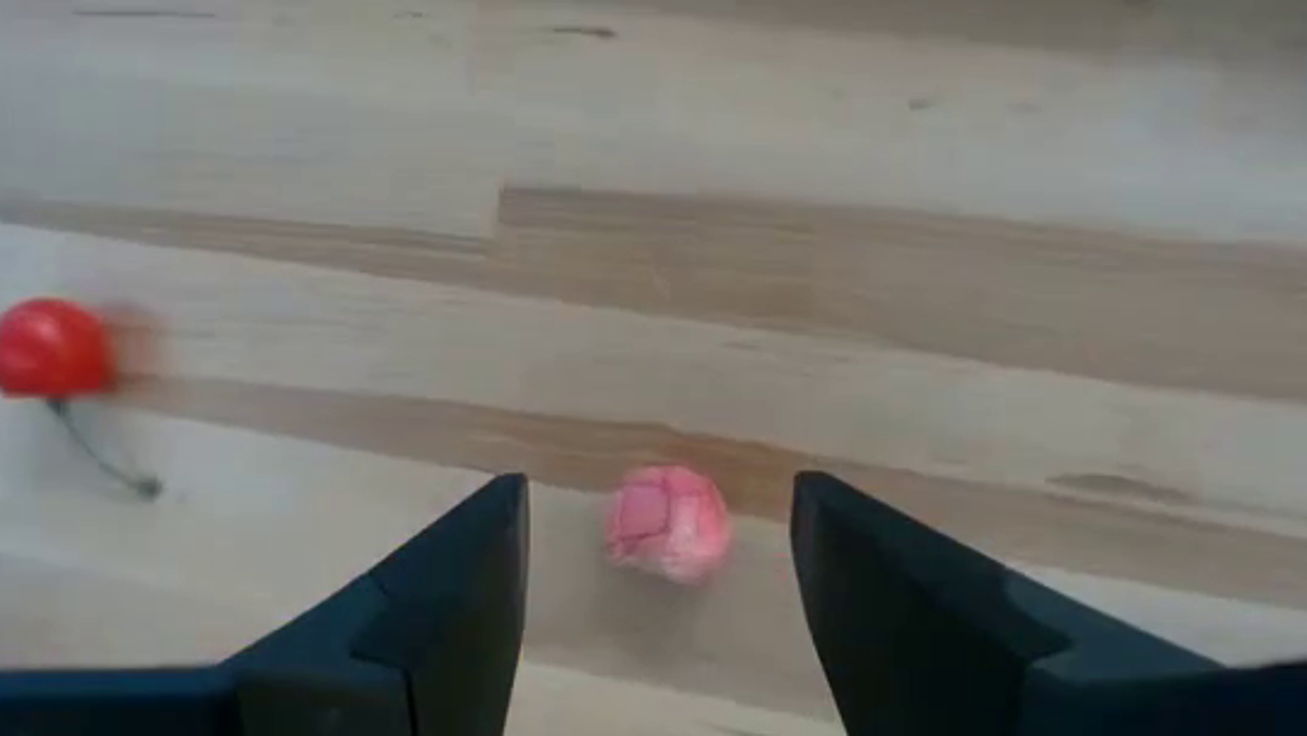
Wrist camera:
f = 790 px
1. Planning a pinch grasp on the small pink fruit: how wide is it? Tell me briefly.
Edge to edge, the small pink fruit spans 2.8 cm.
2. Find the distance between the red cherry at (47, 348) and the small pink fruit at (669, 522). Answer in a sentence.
The real-world distance between the red cherry and the small pink fruit is approximately 15.9 cm.
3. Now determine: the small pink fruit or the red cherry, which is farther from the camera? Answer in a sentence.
Between the small pink fruit and the red cherry, the object deeper in the scene is the red cherry.
